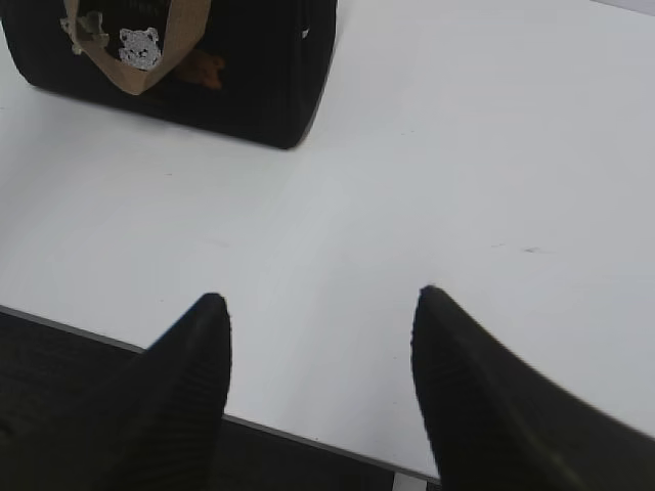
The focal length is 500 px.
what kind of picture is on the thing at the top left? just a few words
a pale cartoon animal
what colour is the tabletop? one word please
white
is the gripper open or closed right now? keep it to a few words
it's open
Let me know whether the black bag at (247, 72) is farther from the camera than 17 centimeters. Answer yes or no.
yes
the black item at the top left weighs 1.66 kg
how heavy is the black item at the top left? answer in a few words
1.66 kg
What depth does the camera see pixel (631, 403) at, in centimetres?
about 33.2 centimeters
Depth estimate for pixel (580, 327), please. Report lengths in centimetres.
about 35.9 centimeters
